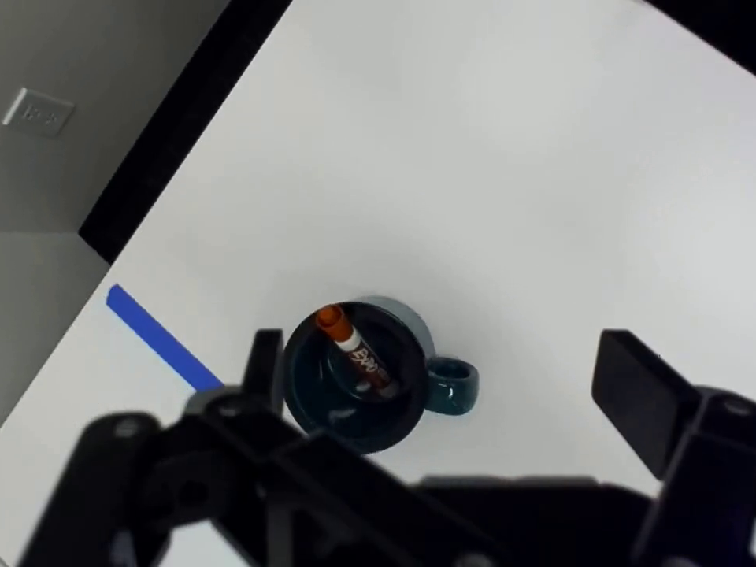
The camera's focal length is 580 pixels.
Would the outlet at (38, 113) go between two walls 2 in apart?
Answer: no
